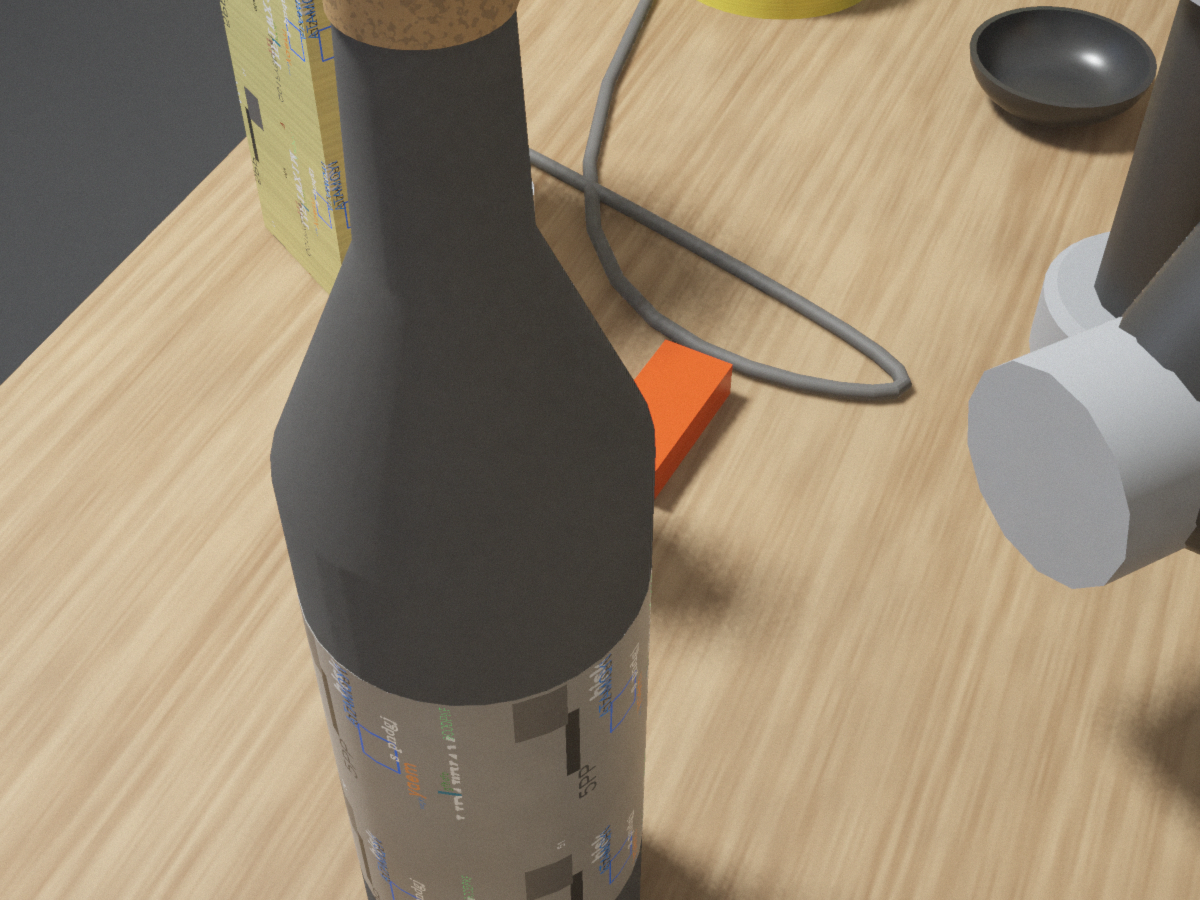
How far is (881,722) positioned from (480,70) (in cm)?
30.5

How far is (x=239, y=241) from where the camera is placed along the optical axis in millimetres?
644

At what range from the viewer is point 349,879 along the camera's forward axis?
446 millimetres

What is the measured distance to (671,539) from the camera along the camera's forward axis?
533 millimetres

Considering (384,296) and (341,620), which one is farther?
(341,620)

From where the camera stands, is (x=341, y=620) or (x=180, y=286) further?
(x=180, y=286)

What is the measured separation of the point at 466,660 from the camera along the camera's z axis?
11.71 inches

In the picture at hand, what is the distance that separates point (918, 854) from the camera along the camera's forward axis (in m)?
0.452

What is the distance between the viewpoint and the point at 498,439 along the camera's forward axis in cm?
27.2

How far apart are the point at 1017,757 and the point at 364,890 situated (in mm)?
199

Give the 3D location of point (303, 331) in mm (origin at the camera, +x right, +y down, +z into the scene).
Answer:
(-115, -46, 606)

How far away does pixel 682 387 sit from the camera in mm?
563

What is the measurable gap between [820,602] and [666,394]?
97mm

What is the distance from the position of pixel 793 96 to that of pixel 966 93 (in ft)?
0.262

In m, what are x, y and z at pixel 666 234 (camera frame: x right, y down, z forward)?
(0.027, -0.089, 0.641)

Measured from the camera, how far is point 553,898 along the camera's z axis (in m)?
0.373

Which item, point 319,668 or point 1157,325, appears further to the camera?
point 1157,325
